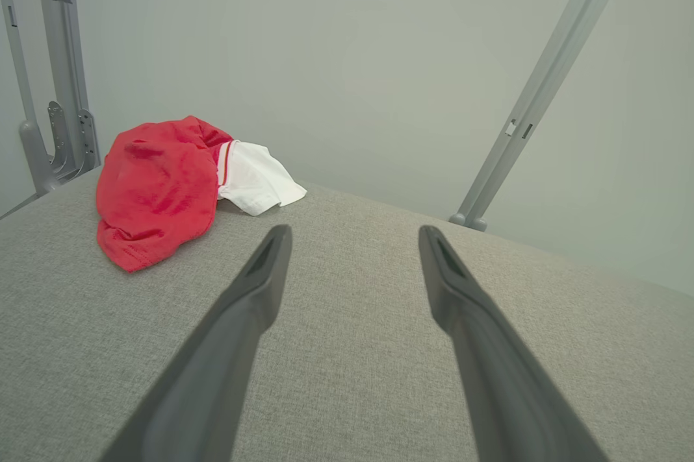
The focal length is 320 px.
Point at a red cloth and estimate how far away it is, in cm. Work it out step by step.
Location: (158, 177)
Edges: (99, 180), (215, 206)
Size in the image = sqrt((215 - 99)^2 + (206 - 180)^2) = 119 px
Actual size ≈ 12.4 cm
Distance = focal length * actual size / size in the image = 320 * 12.4 / 119 = 33.3 cm
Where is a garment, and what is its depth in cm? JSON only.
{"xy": [257, 185], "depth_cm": 36.3}
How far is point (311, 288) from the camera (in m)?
0.288
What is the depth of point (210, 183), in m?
0.319
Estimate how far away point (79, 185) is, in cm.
33.6
